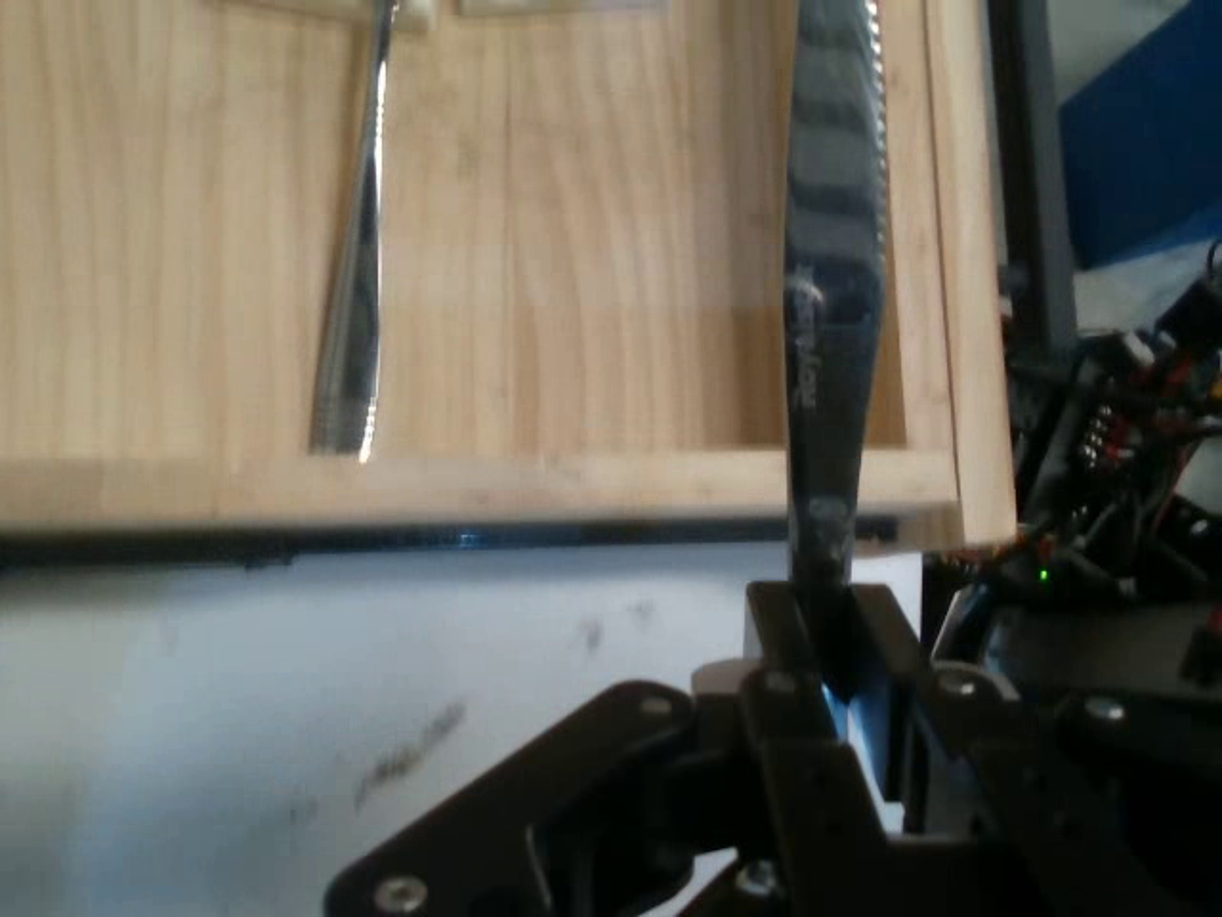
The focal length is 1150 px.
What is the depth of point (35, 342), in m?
0.377
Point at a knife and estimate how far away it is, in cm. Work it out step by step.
Position in the image: (837, 325)
Edge pixels: (783, 297), (882, 298)
Size in the image = √((882 - 783)² + (298 - 297)²) = 99 px
Physical size ≈ 1.4 cm
Depth = focal length · physical size / size in the image = 1150 · 1.4 / 99 = 16.3 cm
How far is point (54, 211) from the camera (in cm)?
38.4
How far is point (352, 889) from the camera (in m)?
0.101
